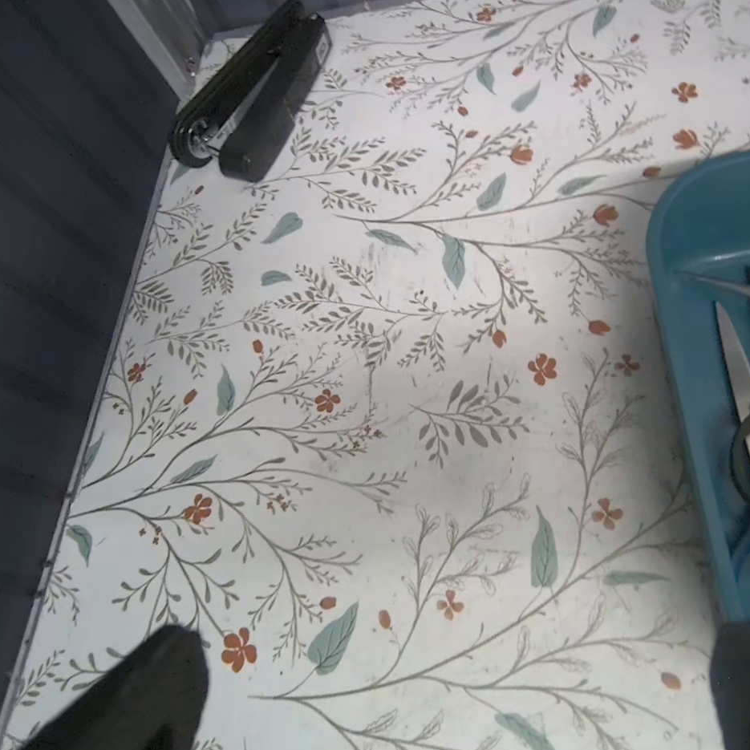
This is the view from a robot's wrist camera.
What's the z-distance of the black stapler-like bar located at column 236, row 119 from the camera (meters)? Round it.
It's 0.42 m away.

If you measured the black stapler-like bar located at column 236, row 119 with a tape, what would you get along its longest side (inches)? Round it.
Approximately 6 in.

